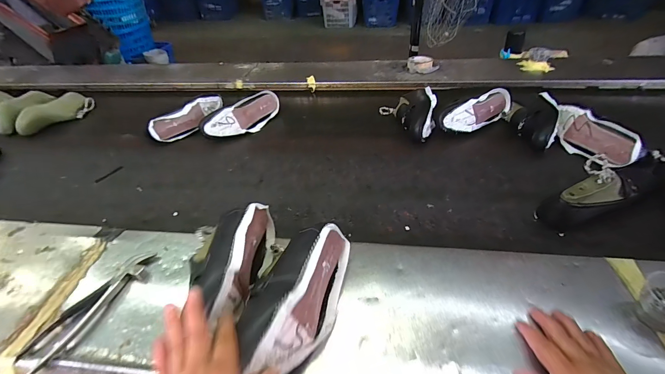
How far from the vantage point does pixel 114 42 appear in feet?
6.293

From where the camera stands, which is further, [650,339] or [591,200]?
[591,200]

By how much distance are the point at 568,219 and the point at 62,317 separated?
80.5 cm

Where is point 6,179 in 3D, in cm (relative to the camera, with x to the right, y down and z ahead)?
(-83.5, -2.0, 80.6)

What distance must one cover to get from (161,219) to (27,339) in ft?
0.868

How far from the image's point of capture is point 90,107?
3.594ft

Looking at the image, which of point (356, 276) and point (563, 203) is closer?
point (356, 276)

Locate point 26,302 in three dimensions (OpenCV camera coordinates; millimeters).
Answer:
(-465, 174, 478)

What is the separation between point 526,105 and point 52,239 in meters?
1.089

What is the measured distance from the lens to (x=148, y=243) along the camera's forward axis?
55.1 cm

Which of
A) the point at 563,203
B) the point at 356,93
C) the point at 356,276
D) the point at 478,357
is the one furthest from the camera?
the point at 356,93

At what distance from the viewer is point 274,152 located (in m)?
0.824

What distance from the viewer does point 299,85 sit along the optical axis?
3.610ft

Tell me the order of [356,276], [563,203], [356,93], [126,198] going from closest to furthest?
1. [356,276]
2. [563,203]
3. [126,198]
4. [356,93]

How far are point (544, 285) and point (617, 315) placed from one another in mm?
87

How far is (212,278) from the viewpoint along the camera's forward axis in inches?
15.23

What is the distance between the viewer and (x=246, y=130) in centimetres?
90.4

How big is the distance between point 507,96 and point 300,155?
590 mm

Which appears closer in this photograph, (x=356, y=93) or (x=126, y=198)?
(x=126, y=198)

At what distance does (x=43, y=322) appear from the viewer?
45.2 cm

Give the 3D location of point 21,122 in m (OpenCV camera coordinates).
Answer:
(-0.948, -0.195, 0.959)

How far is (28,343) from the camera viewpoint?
0.427 metres

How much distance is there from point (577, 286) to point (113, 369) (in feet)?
2.033
